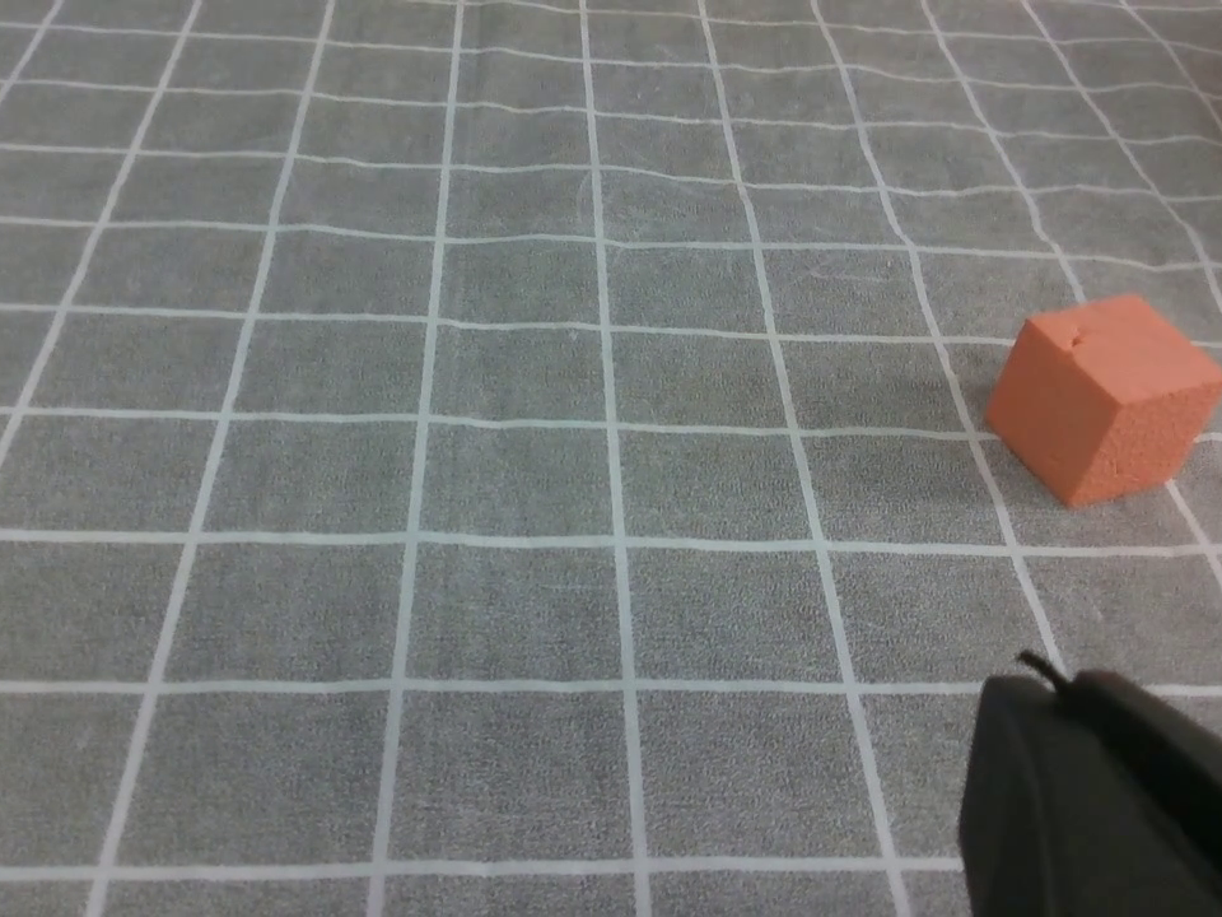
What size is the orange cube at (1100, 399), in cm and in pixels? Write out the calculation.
Actual span ≈ 5.4 cm
Edges: (1021, 331), (1180, 468)
Span in pixels = √((1180 − 1021)² + (468 − 331)²) = 210 px
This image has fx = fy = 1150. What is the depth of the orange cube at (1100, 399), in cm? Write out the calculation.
Depth = focal length × actual span ÷ span in pixels = 1150 × 5.4 ÷ 210 = 29.6 cm
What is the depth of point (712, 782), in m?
0.230
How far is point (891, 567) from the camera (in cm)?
27.5
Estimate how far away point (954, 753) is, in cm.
24.0
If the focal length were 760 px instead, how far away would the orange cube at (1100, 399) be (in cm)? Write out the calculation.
Depth = focal length × actual span ÷ span in pixels = 760 × 5.4 ÷ 210 = 19.5 cm
